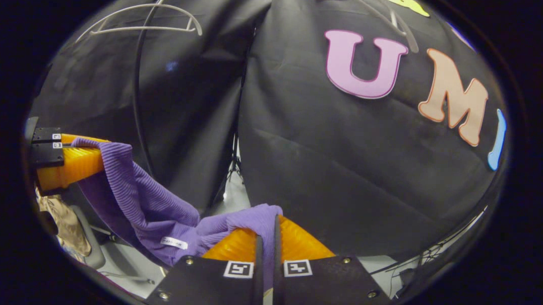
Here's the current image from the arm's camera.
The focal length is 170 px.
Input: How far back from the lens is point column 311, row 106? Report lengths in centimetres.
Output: 56.3 cm.
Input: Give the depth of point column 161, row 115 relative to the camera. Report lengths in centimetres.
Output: I'd say 50.0 cm.
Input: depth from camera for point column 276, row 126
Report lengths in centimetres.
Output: The camera is 64.7 cm from point column 276, row 126.
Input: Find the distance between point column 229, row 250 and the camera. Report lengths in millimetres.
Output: Around 86 mm.
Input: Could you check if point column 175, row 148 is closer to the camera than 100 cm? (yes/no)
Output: Yes
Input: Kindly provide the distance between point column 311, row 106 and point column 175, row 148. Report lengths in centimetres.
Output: That's roughly 59.3 cm.
